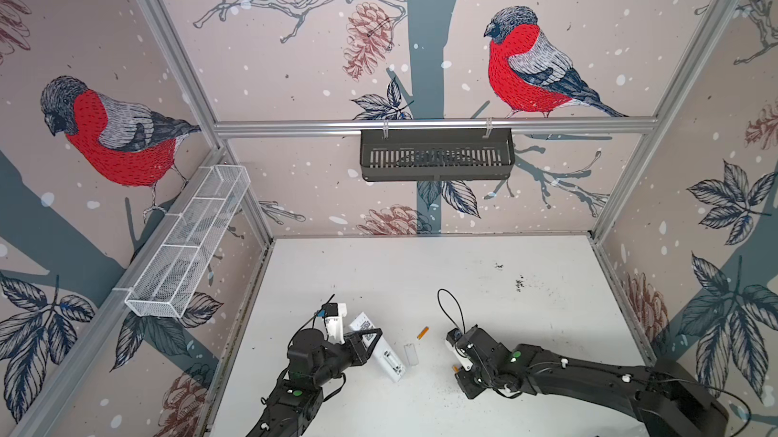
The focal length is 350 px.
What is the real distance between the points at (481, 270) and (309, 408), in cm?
71.9
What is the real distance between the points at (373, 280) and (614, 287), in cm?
79.2
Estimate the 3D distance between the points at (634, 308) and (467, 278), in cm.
51.9
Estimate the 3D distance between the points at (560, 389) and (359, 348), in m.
0.394
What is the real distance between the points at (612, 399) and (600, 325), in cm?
57.5
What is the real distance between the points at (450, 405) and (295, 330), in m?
0.455
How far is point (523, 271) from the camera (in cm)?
114.2
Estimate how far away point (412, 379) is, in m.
0.912
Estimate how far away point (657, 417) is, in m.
0.424
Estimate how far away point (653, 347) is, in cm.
99.8
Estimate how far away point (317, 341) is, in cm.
64.8
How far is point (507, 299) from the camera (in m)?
1.072
